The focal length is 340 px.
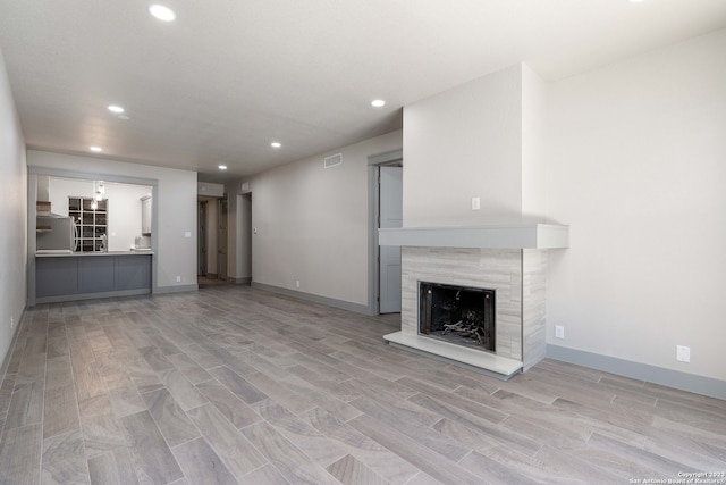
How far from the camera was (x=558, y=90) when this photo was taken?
327 centimetres

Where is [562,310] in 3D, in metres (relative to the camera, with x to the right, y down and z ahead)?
(1.90, 0.65, 3.24)

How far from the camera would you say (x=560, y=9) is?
229cm

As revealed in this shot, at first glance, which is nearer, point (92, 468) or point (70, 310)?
point (92, 468)

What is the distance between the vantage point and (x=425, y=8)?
2281mm

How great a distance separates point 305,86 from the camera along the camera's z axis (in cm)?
343

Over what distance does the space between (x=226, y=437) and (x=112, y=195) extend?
929cm

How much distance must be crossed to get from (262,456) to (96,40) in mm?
3191

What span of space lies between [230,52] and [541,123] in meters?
2.86

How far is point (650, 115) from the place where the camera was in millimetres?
2775

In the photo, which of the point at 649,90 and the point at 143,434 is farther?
the point at 649,90

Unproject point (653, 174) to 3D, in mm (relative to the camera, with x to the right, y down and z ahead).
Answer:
(2358, -552, 2758)

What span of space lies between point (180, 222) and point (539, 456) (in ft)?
25.1

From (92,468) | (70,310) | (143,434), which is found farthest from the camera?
(70,310)

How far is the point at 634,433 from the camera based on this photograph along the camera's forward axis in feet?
6.65

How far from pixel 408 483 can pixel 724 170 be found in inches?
120

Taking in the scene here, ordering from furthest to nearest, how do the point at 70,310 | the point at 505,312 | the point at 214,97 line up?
the point at 70,310, the point at 214,97, the point at 505,312

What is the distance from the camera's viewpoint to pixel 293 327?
14.7 feet

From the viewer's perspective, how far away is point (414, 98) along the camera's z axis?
3689 millimetres

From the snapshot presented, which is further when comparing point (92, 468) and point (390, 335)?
point (390, 335)

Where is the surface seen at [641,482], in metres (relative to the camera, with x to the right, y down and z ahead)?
(1.32, 1.14, 1.62)

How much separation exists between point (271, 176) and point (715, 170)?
22.6 ft

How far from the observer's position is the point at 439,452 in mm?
1837
